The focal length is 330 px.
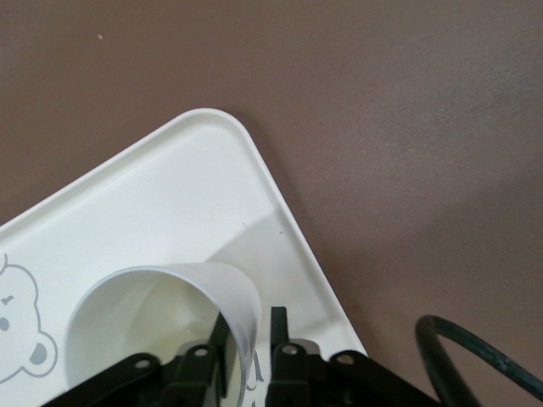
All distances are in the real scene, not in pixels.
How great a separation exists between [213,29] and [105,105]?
0.090 meters

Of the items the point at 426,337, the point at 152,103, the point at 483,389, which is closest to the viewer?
the point at 426,337

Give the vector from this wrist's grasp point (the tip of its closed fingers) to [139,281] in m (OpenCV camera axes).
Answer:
(-0.061, -0.019, 0.011)

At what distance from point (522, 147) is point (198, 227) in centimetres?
19.9

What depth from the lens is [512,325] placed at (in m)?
0.184

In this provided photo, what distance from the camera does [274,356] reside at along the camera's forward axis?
116mm

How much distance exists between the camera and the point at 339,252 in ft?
0.656

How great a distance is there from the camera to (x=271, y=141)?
0.684 feet

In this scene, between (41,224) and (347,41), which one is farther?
(41,224)

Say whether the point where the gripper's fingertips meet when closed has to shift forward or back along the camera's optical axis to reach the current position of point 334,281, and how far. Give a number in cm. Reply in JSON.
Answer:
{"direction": "forward", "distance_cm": 3.6}

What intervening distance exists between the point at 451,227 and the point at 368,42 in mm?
123

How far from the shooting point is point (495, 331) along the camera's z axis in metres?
0.185

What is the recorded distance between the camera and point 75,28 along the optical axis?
230 mm

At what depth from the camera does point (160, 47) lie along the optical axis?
0.221m

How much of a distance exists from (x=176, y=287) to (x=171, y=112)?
115mm

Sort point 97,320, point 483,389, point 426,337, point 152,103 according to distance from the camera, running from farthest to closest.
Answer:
point 152,103
point 483,389
point 97,320
point 426,337

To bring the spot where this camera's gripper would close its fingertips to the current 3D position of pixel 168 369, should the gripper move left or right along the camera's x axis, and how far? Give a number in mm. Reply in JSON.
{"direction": "left", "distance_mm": 26}

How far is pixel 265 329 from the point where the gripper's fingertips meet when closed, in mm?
43

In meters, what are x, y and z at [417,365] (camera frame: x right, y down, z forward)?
(0.085, 0.095, 0.191)

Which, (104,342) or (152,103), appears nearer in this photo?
(104,342)

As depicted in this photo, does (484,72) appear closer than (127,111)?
Yes

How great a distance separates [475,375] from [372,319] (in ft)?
0.210

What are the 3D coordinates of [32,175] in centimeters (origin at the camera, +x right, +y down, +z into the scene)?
(-17.2, -2.1, 23.1)

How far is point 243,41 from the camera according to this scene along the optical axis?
0.213 meters

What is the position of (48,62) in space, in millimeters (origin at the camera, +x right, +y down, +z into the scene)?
(-161, -102, 232)

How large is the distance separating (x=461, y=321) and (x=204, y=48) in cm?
23.3

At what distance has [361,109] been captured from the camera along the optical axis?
201mm
